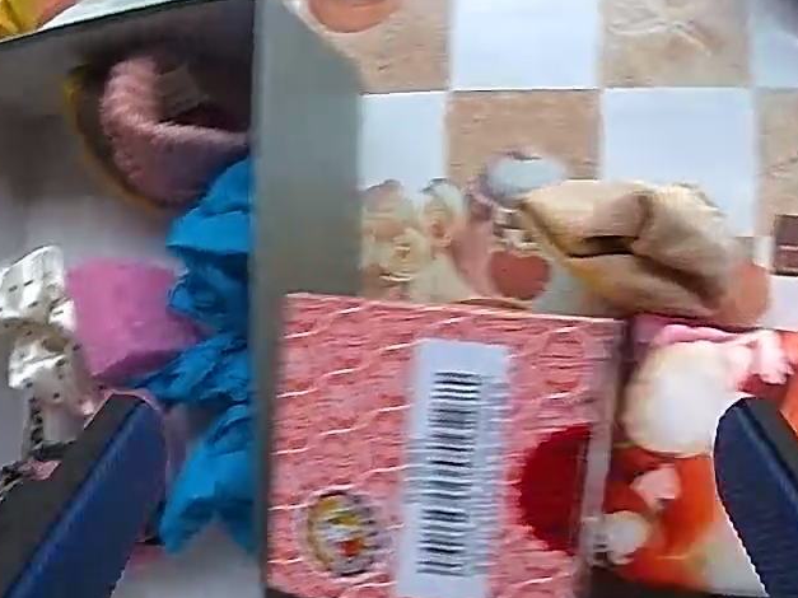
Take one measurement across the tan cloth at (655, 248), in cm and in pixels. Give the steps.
Actual span ≈ 7.3 cm
Edges: (532, 234), (742, 258)
Span in the image = √((742 − 532)² + (258 − 234)²) = 211 px
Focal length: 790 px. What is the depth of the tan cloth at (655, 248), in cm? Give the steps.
Distance = focal length × actual span ÷ span in the image = 790 × 7.3 ÷ 211 = 27.3 cm
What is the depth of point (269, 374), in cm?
25.0
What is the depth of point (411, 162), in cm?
34.7
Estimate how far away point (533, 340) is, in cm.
17.1
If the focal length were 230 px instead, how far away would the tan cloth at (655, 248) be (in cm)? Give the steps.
Distance = focal length × actual span ÷ span in the image = 230 × 7.3 ÷ 211 = 8.0 cm
